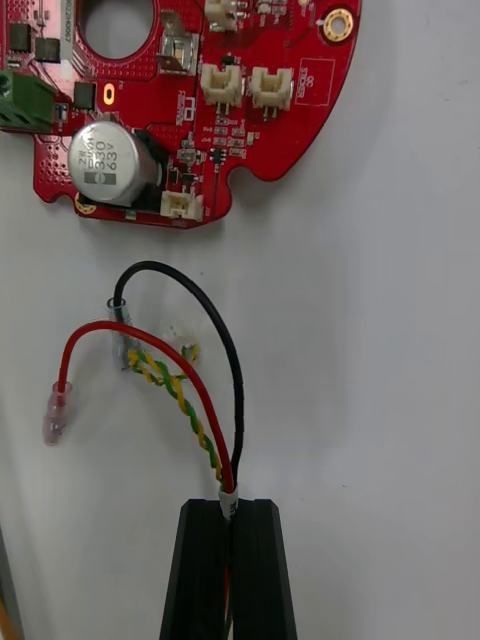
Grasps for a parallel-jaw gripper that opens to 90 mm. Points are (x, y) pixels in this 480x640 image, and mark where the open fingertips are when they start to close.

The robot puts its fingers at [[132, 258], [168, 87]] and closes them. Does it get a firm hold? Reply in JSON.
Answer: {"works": true}

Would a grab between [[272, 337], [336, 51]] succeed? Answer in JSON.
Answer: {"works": false, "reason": "misses"}

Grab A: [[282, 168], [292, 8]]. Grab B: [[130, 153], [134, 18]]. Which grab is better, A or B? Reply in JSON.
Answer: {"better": "A", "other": "misses"}

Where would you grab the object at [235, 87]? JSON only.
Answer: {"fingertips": [[244, 159], [254, 18]]}

